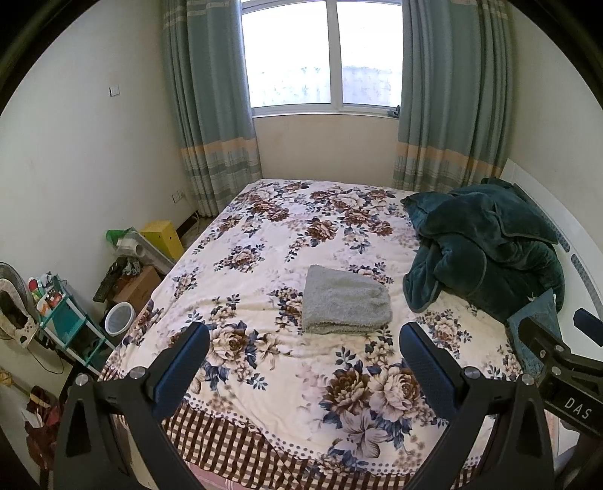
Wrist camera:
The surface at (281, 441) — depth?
Roughly 0.54 m.
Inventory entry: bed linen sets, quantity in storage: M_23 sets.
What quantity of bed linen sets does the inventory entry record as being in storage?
The entry records M_23 sets in storage.
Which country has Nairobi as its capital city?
Kenya
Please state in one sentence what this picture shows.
The picture shows a bedroom with a large bed beneath a window, viewed from above a pair of black gripper jaws.
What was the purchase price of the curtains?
The price of the curtains cannot be determined from the photo.
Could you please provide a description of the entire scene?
A bed with a patterned cover occupies most of a pale-walled room, with a folded grey cloth and a bundled dark teal blanket lying on it. Curtains hang on both sides of a bright window, and various household items are gathered along the left wall. The black jaws of a gripper extend into the foreground.
